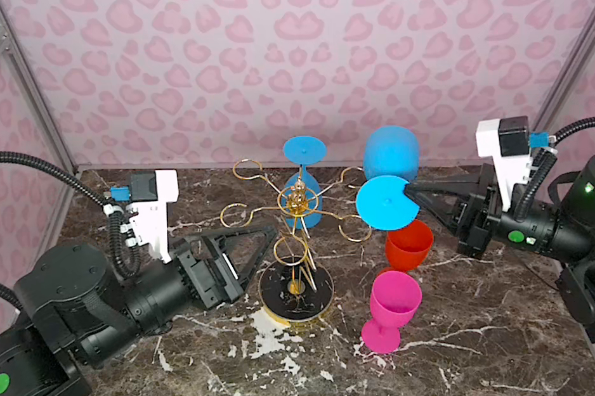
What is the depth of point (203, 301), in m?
0.433
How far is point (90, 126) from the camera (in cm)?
117.9
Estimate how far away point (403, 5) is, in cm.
95.4
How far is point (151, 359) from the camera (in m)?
0.905
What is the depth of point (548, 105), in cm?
110.5
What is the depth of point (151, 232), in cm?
45.7
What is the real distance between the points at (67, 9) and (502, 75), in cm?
93.8
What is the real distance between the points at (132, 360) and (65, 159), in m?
0.584
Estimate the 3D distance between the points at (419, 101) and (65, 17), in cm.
79.9
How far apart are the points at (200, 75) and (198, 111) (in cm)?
9.7
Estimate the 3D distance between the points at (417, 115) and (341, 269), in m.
0.432
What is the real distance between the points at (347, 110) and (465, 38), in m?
0.294
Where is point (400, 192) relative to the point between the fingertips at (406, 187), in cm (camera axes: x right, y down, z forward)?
-0.7, 0.6, 0.3
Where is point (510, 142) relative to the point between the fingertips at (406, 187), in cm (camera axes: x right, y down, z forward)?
7.7, -4.0, -9.1
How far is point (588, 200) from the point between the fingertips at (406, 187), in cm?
18.1
